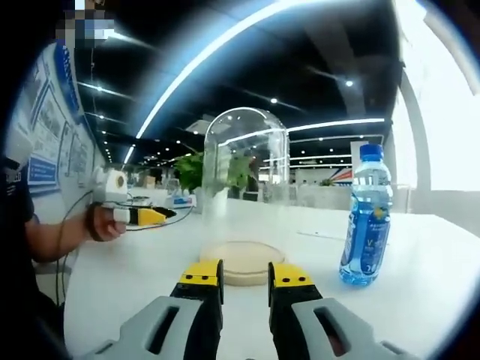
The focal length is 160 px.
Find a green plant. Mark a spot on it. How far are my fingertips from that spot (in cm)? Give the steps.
Where the fingertips would meet: at (259, 248), depth: about 12.8 cm
Green plant: at (191, 169), depth: about 61.1 cm
Forward = object depth - fingertip depth = 61.1 - 12.8 = 48.3 cm
Right of the fingertips: about -23.1 cm
Down from the fingertips: about -11.6 cm
Distance = sqrt(forward^2 + right^2 + down^2) = sqrt(48.3^2 + (-23.1)^2 + (-11.6)^2) = 54.8 cm
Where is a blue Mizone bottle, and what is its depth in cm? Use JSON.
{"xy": [367, 219], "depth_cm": 16.0}
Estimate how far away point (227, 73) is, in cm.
229.6
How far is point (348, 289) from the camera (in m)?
0.153
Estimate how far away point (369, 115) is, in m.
2.764
